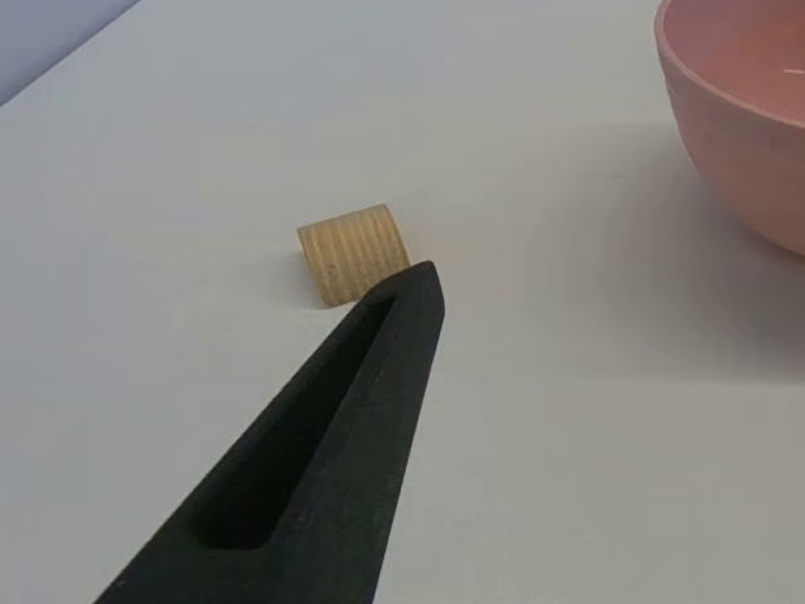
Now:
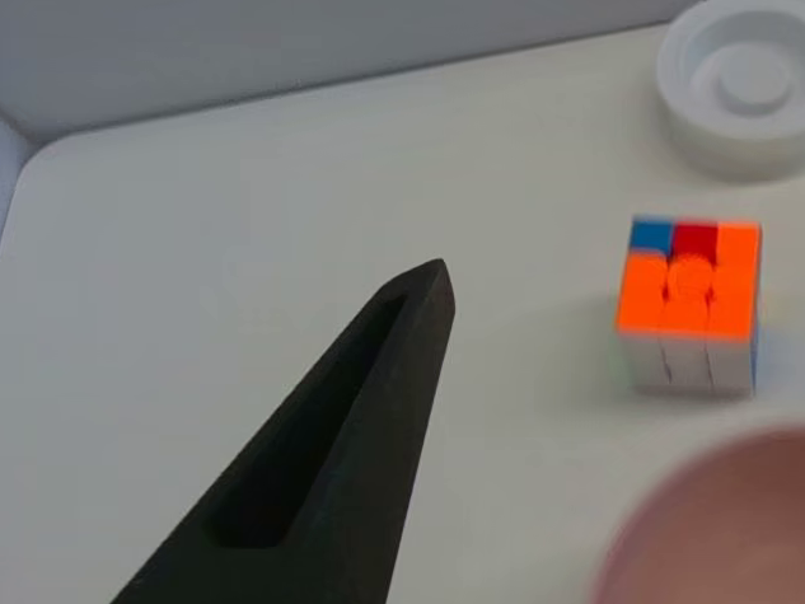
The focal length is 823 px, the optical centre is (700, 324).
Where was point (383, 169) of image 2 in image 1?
out of view
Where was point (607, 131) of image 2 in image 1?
out of view
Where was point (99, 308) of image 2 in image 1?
out of view
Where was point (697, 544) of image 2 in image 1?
[772, 59]
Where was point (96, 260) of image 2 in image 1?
out of view
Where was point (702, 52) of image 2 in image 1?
out of view
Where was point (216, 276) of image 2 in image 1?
out of view
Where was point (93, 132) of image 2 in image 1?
out of view
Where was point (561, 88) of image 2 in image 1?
out of view
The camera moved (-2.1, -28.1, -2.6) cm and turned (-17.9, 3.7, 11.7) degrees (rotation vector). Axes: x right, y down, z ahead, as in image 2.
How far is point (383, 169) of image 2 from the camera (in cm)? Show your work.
Same point in image 1: out of view, so can't triangulate
Depth by eye ≈ 45.1 cm
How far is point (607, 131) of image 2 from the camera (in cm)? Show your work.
Same point in image 1: out of view, so can't triangulate
Depth by eye ≈ 45.4 cm
